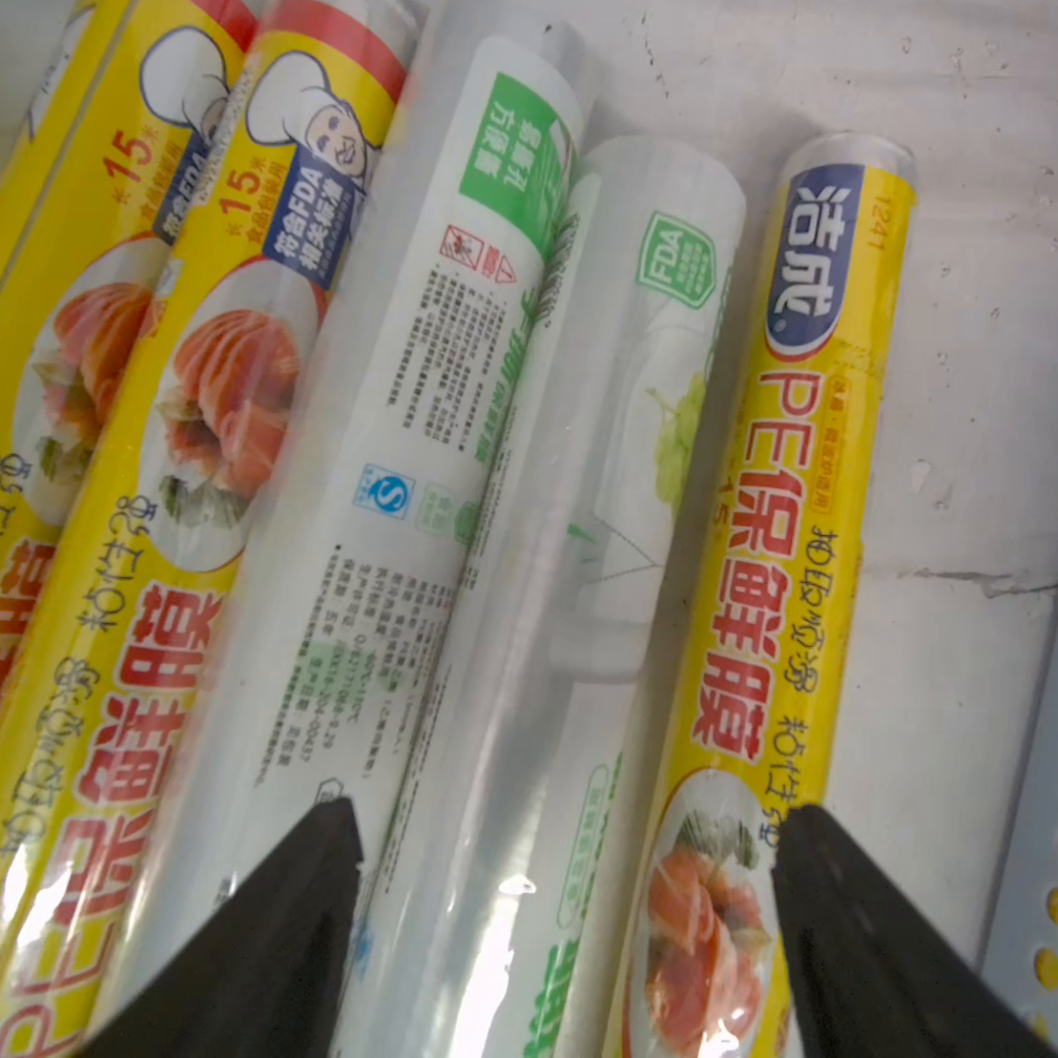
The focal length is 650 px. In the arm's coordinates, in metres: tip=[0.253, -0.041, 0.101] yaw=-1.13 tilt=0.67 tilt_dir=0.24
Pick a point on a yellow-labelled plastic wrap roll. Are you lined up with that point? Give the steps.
Yellow-labelled plastic wrap roll: pixel (702, 980)
Spot straight below the gripper: (548, 772)
Offset right in the image ≈ 0.036 m
Offset up in the image ≈ -0.047 m
Image right, in the arm's axes = (cos(yaw), sin(yaw)) = (cos(-1.13), sin(-1.13)) = (0.427, -0.904)
Image up, in the arm's axes = (-sin(yaw), cos(yaw)) = (0.904, 0.427)
Move = offset right × image right + offset up × image up = 0.036 × (0.427, -0.904) + (-0.047) × (0.904, 0.427) = (-0.027, -0.053) m
Target = tip + move = (0.253, -0.041) + (-0.027, -0.053) = (0.226, -0.094) m
Distance to move = √((-0.027)² + (-0.053)²) = 0.059 m
Lined up (within 0.02 m)? 0.059 ≥ 0.02, so no
